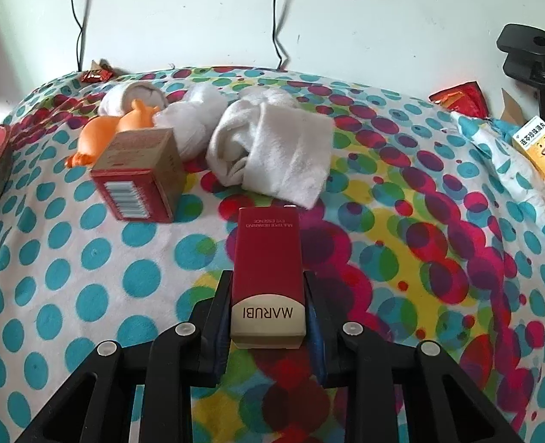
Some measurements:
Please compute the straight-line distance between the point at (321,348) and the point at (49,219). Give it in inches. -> Roughly 8.5 inches.
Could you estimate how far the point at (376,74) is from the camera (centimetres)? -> Roughly 28.0 centimetres.
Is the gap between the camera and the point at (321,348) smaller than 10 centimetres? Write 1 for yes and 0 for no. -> 1
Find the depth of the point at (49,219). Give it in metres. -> Roughly 0.158 metres.
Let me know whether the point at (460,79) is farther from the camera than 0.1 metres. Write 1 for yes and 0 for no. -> 1
